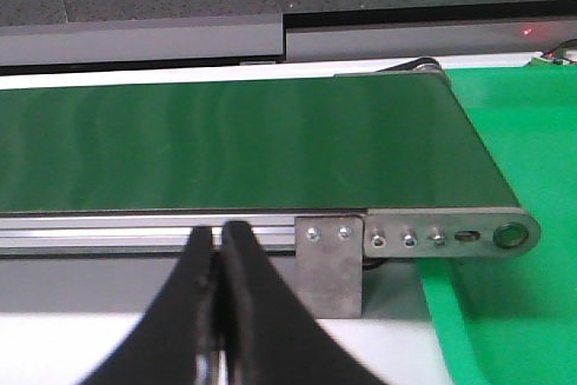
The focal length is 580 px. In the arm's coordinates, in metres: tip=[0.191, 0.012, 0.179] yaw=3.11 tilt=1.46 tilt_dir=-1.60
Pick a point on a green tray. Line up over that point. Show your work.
Green tray: pixel (516, 318)
Going straight down, the gripper lands: below the image
Gap right in the image ≈ 0.143 m
Gap up in the image ≈ 0.133 m
Image right, in the arm's axes = (cos(yaw), sin(yaw)) = (cos(3.11), sin(3.11)) = (-1.000, 0.032)
Image up, in the arm's axes = (-sin(yaw), cos(yaw)) = (-0.032, -1.000)
Move = gap right × image right + gap up × image up = 0.143 × (-1.000, 0.032) + 0.133 × (-0.032, -1.000) = (-0.147, -0.128) m
Target = tip + move = (0.191, 0.012) + (-0.147, -0.128) = (0.044, -0.116) m
Length of the move = √((-0.147)² + (-0.128)²) = 0.195 m
Lined up before the move (within 0.02 m)? 0.195 ≥ 0.02, so no
